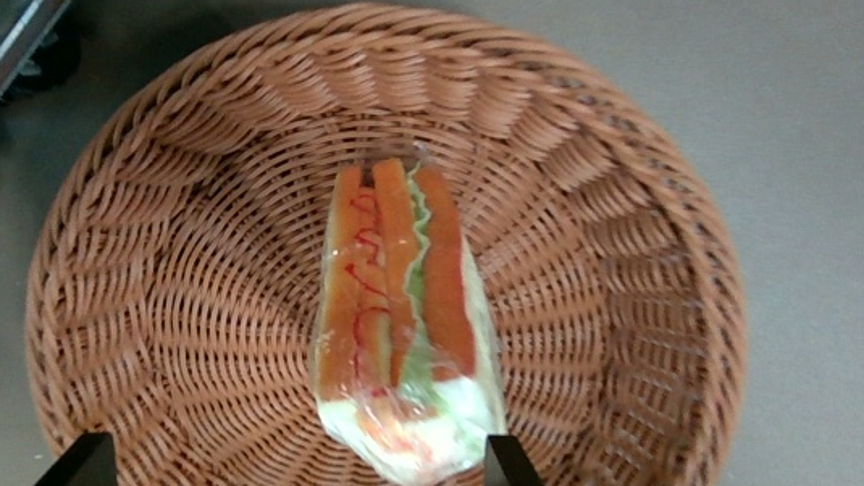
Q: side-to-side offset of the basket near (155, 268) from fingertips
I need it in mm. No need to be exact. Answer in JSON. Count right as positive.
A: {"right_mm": -80}
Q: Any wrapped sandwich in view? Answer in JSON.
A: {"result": true}
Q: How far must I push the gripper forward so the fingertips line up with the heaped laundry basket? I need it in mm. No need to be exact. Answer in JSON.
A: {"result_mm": null}
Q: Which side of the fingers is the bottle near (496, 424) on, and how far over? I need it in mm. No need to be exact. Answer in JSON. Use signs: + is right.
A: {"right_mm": null}
